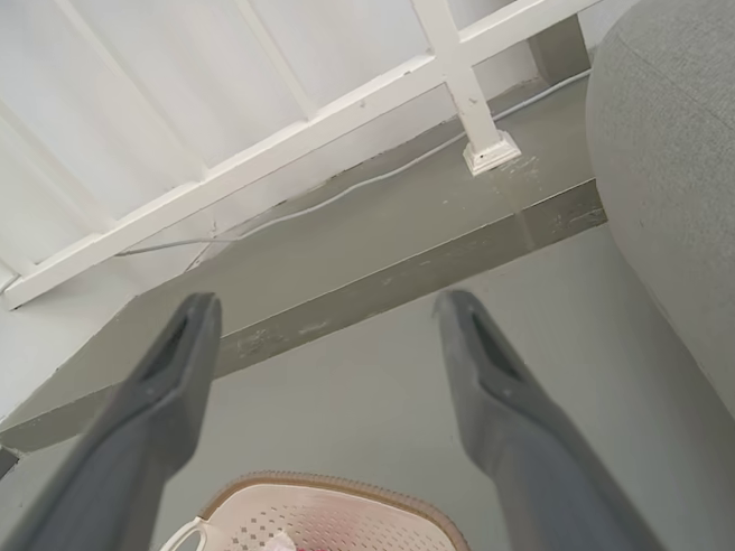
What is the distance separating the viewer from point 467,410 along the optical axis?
0.090 m

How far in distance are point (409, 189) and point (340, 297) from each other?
215 millimetres

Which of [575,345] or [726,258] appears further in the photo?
[575,345]

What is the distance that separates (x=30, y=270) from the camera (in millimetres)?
894

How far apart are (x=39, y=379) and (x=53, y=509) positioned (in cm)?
110.2

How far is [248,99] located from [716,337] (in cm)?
83.3

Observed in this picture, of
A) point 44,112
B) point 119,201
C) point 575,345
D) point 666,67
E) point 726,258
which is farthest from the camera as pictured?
point 119,201

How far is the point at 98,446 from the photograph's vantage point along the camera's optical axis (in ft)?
0.231

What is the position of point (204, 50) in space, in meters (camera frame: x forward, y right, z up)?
(0.917, -0.281, 0.390)

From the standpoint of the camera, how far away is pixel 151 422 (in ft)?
0.249

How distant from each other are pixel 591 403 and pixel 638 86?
31.6cm

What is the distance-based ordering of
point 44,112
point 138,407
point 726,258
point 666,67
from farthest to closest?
point 44,112 > point 666,67 > point 726,258 > point 138,407

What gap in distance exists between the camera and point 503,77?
995 mm

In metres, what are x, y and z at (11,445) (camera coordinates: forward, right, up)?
(0.959, -0.662, -0.319)

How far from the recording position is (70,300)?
3.234 ft

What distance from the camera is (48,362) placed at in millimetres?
986

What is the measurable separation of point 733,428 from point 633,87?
1.000ft

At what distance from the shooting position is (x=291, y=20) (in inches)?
35.58

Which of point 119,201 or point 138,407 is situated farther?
point 119,201

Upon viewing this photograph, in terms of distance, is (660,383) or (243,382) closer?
(660,383)

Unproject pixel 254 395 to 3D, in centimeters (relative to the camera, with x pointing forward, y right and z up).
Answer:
(80.4, -16.7, -17.9)

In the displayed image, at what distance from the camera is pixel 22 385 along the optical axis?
964 mm

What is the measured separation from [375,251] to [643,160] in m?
0.447
